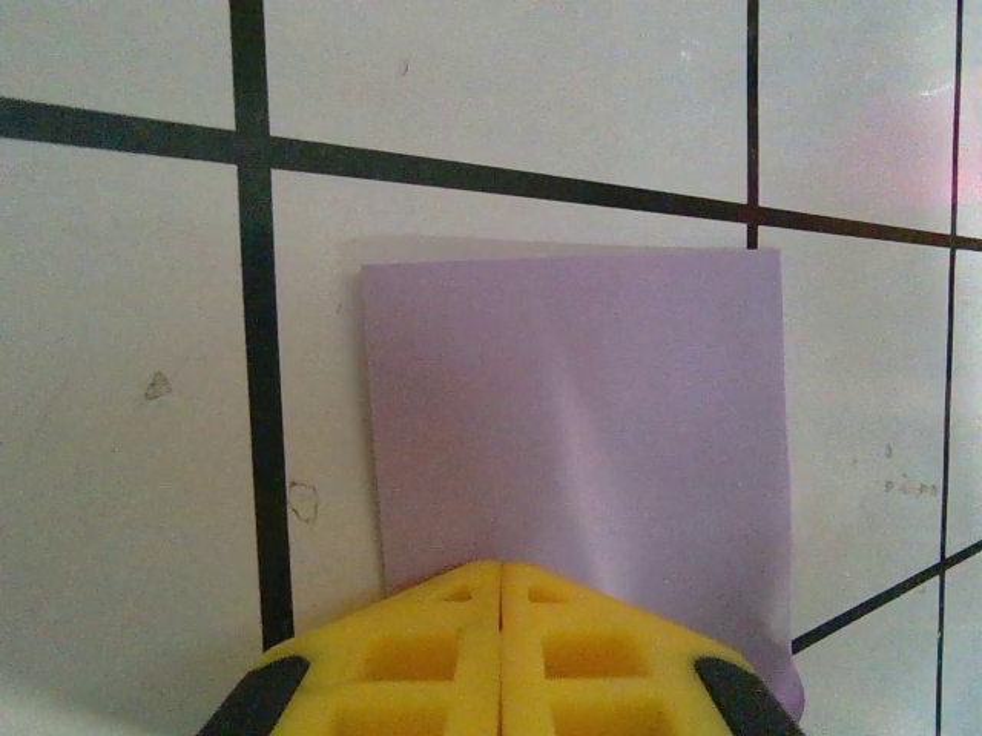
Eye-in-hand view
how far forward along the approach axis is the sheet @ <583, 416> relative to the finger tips Approx. 2.2 centimetres.
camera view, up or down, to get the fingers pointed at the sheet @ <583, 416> Looks like up.
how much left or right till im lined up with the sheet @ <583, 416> About 1.5 centimetres to the right.
